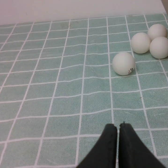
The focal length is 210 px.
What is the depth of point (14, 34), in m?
0.52
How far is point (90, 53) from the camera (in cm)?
42.6
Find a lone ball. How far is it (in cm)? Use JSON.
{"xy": [123, 63], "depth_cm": 35.1}
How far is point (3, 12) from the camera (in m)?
0.54
